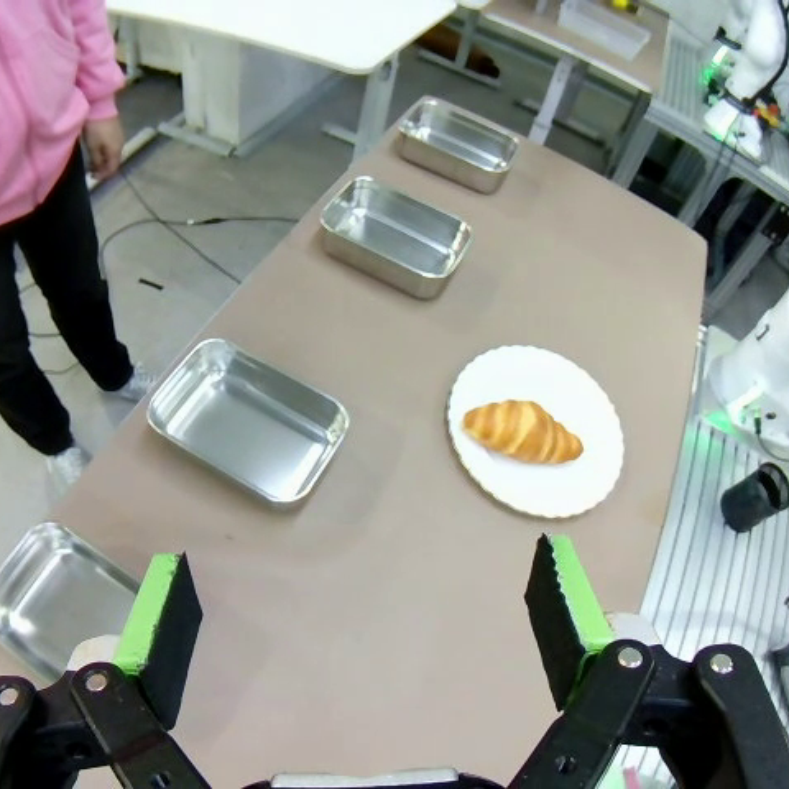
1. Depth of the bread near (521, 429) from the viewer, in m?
Around 0.623 m.
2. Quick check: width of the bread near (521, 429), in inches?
Around 2.6 in.
